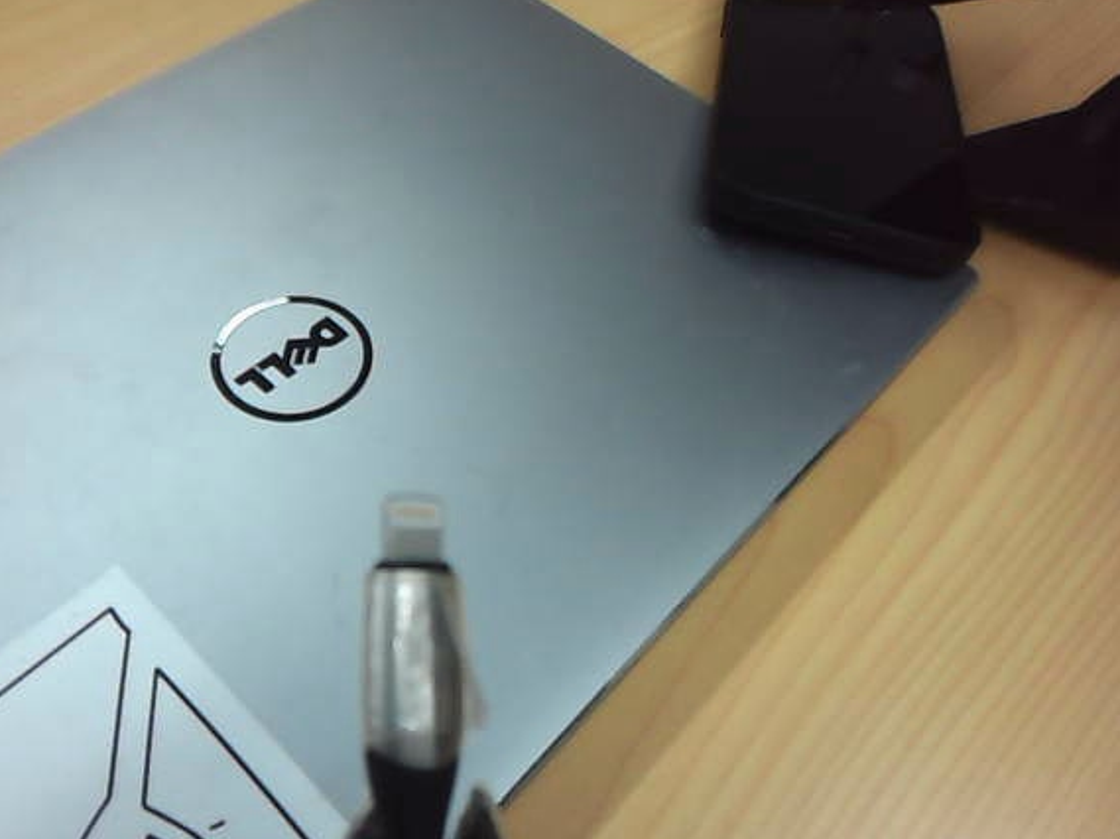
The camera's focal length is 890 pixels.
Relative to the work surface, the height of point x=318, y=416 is 2.1 cm.
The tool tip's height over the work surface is 10.3 cm.
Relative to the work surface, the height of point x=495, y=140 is 2.1 cm.
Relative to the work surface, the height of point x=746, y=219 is 2.7 cm.
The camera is 20.5 cm above the work surface.
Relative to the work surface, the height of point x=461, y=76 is 2.1 cm.
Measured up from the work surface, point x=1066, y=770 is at 0.0 cm.
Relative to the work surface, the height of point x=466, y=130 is 2.1 cm.
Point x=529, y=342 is 2.0 cm above the work surface.
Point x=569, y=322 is 2.0 cm above the work surface.
